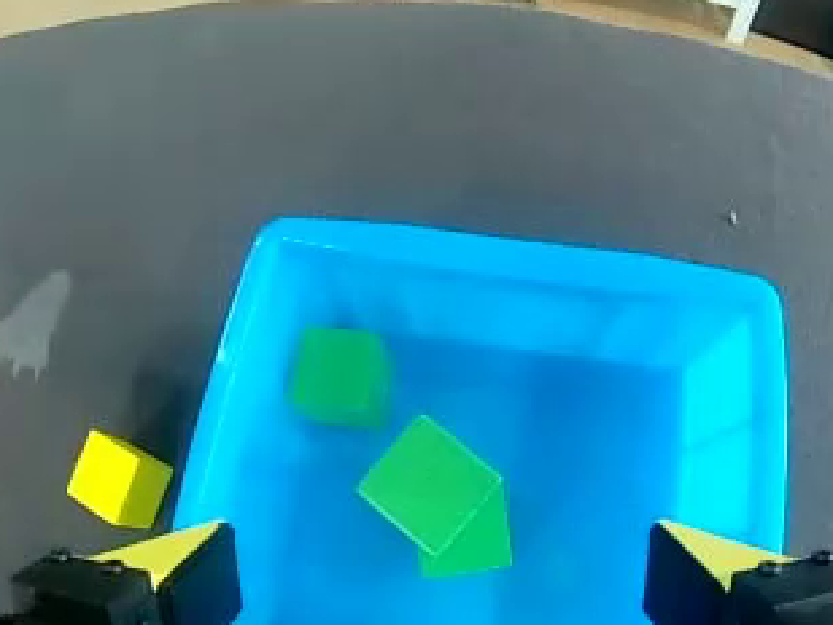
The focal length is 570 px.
- Which direction, left or right, should a viewer glance to move from the yellow cube seen at (117, 483) over to the green cube seen at (429, 486) in this picture?
= right
- Turned upside down by a half turn, would the image show the yellow cube seen at (117, 483) in its left half?
= no
